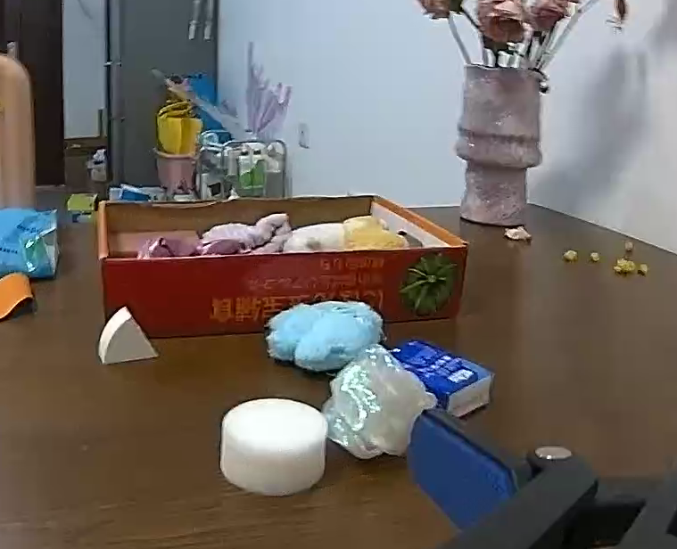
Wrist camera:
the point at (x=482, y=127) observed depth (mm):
969
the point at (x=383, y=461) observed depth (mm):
394
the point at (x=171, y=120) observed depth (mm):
2948
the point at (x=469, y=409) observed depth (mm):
451
